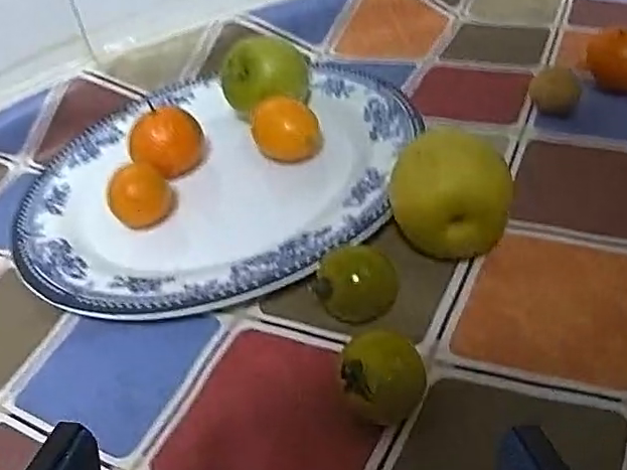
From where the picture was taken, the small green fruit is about 0.179 m away.
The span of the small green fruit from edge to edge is 0.026 m.
